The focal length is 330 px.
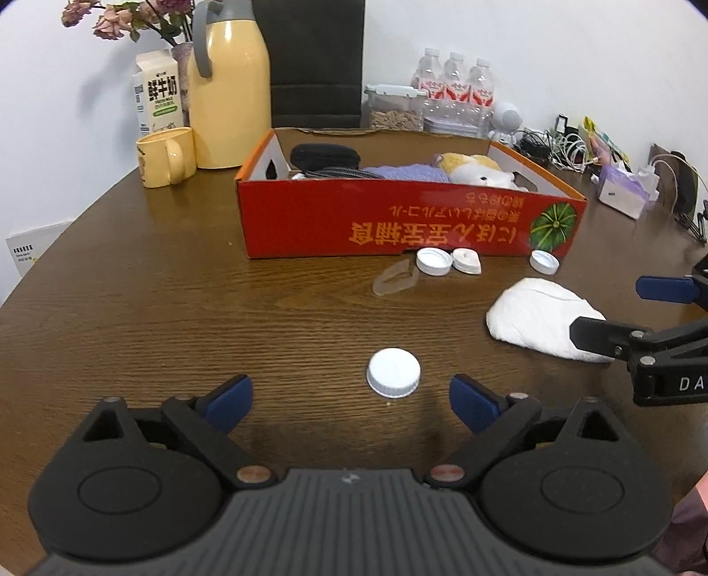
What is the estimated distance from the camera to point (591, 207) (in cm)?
46.7

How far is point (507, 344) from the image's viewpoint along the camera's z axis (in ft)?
0.681

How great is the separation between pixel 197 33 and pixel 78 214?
0.719m

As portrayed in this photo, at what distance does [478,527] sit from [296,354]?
16.4 cm

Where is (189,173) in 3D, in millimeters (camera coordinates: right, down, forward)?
(-255, -194, 451)

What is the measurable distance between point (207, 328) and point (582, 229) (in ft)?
1.548

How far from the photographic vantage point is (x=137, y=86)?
420 millimetres

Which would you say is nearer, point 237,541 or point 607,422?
point 237,541

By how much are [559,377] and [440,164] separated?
0.928ft

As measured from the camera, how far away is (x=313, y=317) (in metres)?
0.222

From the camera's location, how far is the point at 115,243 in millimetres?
299

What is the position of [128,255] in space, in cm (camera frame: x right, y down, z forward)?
(-22.8, -4.2, 28.1)

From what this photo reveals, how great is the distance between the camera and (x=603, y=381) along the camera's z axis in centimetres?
18.0

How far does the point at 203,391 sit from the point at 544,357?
0.220 meters

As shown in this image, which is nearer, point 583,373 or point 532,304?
point 583,373

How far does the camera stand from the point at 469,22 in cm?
53.3

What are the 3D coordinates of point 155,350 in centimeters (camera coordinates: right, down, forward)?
(-13.0, 3.6, 19.1)

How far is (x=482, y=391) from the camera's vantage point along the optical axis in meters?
0.116

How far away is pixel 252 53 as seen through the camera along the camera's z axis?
389 millimetres

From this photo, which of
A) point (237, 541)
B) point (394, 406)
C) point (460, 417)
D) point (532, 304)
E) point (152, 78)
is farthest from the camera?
point (152, 78)

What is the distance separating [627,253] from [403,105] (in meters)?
0.468

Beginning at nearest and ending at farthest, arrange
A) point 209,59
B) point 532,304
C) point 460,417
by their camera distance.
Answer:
point 460,417
point 532,304
point 209,59

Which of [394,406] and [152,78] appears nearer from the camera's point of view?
[394,406]
